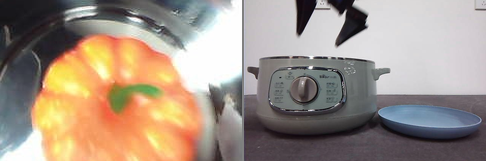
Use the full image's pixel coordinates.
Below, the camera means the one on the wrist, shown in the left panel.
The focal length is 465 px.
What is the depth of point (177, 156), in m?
0.196
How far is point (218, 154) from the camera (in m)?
0.234
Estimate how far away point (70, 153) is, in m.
0.198
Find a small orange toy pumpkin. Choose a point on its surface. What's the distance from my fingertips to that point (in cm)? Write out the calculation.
Where the fingertips would meet: at (56, 113), depth: about 13.4 cm
Small orange toy pumpkin: at (120, 121), depth: about 19.8 cm
Ahead = object depth - fingertip depth = 19.8 - 13.4 = 6.4 cm
Right of the fingertips: about 2.7 cm
Down from the fingertips: about 1.6 cm
Distance = sqrt(ahead^2 + right^2 + down^2) = sqrt(6.4^2 + 2.7^2 + 1.6^2) = 7.1 cm
